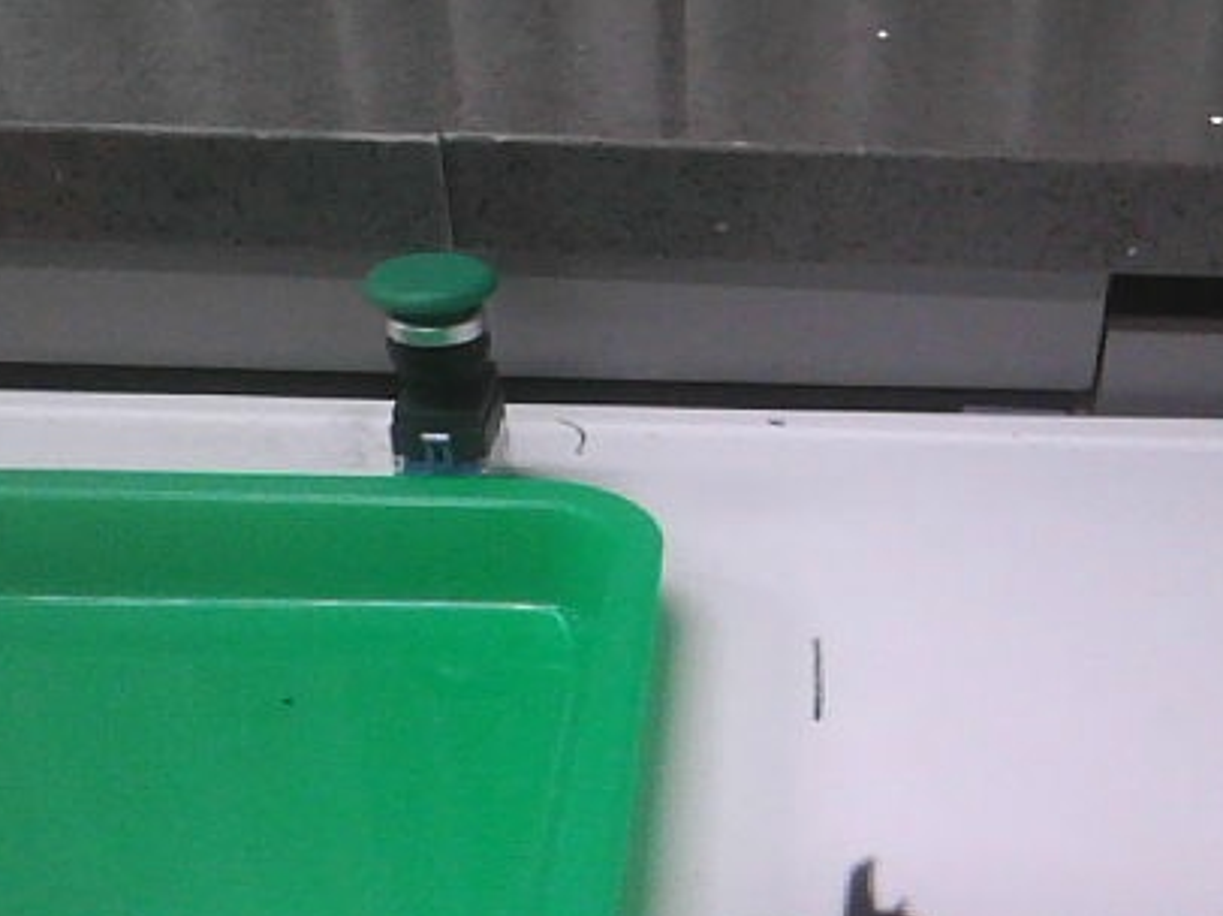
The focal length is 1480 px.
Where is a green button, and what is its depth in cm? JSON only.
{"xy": [429, 290], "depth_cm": 42.3}
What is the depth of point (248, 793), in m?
0.347
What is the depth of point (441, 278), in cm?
42.9
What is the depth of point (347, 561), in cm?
41.2
